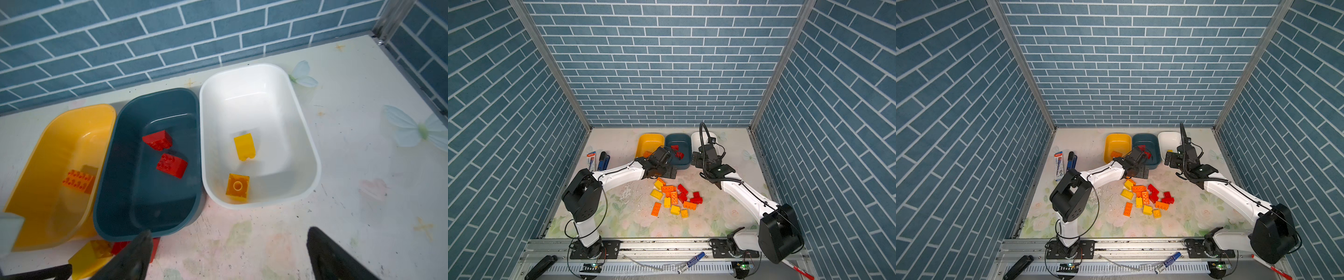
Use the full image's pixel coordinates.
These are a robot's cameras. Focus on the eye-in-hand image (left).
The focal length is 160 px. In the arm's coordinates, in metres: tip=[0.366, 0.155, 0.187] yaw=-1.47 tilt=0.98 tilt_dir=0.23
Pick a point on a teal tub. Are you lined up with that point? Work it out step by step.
Teal tub: pixel (116, 157)
Where the gripper would land if it went straight down: (247, 236)
Error right in the image ≈ -0.221 m
Error up in the image ≈ 0.118 m
Image right, in the arm's axes = (cos(yaw), sin(yaw)) = (cos(-1.47), sin(-1.47)) = (0.101, -0.995)
Image up, in the arm's axes = (-sin(yaw), cos(yaw)) = (0.995, 0.101)
Move = error right × image right + error up × image up = -0.221 × (0.101, -0.995) + 0.118 × (0.995, 0.101) = (0.095, 0.232) m
Goal = tip + move = (0.366, 0.155) + (0.095, 0.232) = (0.461, 0.387) m
Length of the move = √(0.095² + 0.232²) = 0.251 m
Lined up (within 0.02 m)? 0.251 ≥ 0.02, so no
